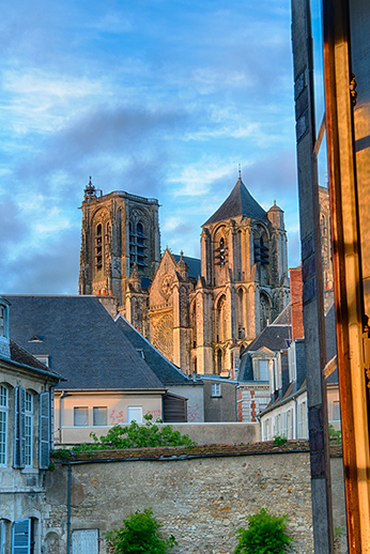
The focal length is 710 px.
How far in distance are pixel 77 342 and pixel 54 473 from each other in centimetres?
764

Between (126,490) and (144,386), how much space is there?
6.47m

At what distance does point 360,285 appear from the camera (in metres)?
1.56

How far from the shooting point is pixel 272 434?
1715 cm

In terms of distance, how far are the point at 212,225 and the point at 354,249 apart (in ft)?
157

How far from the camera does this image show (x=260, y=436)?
1895 cm

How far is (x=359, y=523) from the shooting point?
1.48 meters

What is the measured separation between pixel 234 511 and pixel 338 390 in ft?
31.1

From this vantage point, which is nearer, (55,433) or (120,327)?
(55,433)

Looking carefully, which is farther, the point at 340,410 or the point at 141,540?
the point at 141,540

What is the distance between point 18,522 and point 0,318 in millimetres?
3130

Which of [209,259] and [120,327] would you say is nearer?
[120,327]

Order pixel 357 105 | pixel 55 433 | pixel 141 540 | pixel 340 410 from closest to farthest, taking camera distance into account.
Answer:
pixel 340 410
pixel 357 105
pixel 141 540
pixel 55 433

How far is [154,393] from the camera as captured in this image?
17.2 m

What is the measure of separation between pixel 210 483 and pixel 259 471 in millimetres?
818

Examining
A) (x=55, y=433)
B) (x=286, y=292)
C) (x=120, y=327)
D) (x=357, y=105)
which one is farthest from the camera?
(x=286, y=292)

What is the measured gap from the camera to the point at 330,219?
1645 mm

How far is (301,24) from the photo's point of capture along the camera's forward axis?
2.46m

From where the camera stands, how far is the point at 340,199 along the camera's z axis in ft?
5.29

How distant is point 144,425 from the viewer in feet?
53.0

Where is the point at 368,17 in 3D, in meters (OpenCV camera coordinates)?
(0.51, -0.72, 2.00)

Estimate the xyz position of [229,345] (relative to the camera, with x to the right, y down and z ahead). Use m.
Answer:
(2.85, 4.43, 45.21)

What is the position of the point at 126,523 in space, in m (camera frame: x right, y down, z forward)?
(-0.85, 3.60, 10.19)
